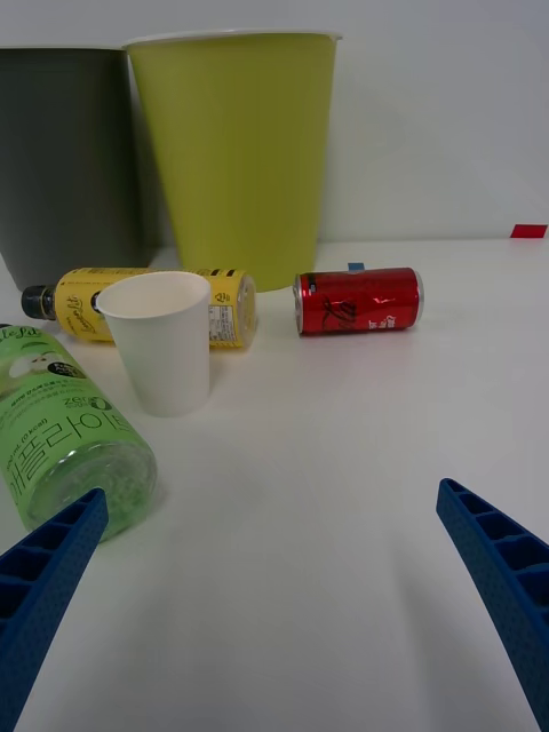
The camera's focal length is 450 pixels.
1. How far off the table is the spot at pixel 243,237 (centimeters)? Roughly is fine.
6 cm
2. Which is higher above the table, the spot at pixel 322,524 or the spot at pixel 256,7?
The spot at pixel 256,7
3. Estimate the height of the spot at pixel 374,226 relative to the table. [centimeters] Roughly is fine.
2 cm
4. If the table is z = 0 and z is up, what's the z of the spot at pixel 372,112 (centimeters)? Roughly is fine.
16 cm
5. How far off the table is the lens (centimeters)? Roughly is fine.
19 cm
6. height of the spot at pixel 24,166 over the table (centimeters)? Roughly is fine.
14 cm
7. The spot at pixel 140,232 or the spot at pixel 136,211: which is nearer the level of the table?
The spot at pixel 140,232
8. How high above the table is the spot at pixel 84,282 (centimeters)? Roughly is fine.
6 cm
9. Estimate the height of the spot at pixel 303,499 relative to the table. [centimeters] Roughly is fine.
0 cm
